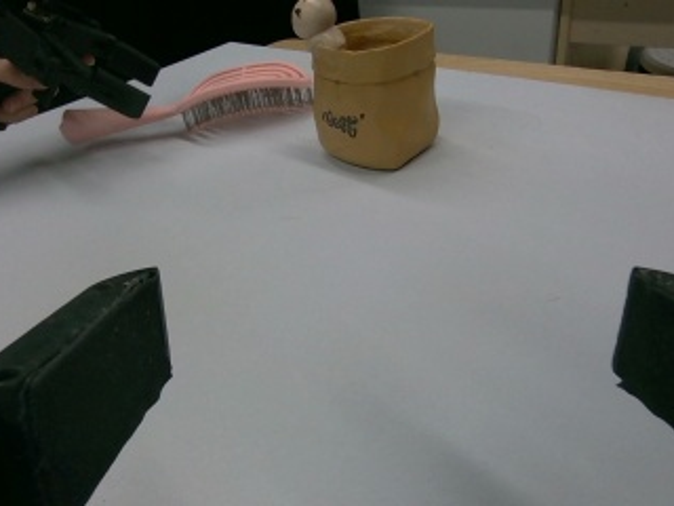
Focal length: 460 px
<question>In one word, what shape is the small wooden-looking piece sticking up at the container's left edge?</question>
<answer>Round</answer>
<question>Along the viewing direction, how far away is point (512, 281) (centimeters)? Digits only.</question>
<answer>20.2</answer>
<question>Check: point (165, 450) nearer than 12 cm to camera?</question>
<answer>no</answer>
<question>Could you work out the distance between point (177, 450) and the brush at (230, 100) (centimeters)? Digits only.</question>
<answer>30.6</answer>
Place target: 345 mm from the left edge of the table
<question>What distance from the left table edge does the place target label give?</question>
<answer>The label gives 345 mm.</answer>
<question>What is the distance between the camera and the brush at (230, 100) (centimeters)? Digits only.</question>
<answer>39.4</answer>
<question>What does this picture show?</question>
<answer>A robot gripper's view of a pale tabletop with a hairbrush and a tan pouch-like container on it, and another dark gripper at the upper left.</answer>
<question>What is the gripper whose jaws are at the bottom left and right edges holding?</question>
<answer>Nothing; its jaws are empty.</answer>
